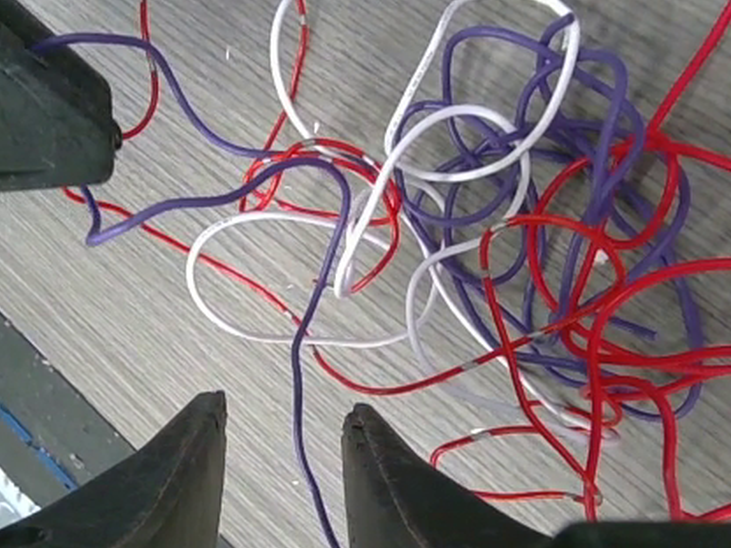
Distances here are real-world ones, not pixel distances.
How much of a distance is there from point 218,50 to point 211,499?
0.131 meters

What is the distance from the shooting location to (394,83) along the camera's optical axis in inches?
6.84

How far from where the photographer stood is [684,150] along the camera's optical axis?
0.143 meters

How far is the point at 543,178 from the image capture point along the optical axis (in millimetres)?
163

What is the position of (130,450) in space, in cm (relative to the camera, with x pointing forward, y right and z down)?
(28.8, -10.3, 7.7)

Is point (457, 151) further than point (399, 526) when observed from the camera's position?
Yes

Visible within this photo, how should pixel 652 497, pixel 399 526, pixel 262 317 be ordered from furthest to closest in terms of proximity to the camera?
pixel 262 317 > pixel 652 497 > pixel 399 526

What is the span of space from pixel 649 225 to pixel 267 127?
10.4 cm

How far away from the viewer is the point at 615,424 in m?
0.171

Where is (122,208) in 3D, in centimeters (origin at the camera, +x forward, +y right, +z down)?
(23.9, -8.6, -2.3)

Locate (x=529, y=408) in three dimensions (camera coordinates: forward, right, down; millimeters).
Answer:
(178, 42, 34)

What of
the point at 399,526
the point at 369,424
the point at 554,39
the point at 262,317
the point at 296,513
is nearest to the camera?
the point at 399,526

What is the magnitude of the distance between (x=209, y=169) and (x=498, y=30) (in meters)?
0.098

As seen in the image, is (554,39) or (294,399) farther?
(294,399)

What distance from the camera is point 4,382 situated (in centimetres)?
32.3

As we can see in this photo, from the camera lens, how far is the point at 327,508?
0.769 feet

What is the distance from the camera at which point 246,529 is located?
263 mm

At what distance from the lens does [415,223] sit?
180 mm

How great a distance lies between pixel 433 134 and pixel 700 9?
59 millimetres

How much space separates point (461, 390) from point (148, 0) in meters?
0.145

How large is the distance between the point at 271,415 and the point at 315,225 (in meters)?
0.074

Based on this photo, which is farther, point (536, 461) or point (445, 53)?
point (536, 461)

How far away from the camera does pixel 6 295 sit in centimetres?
29.8
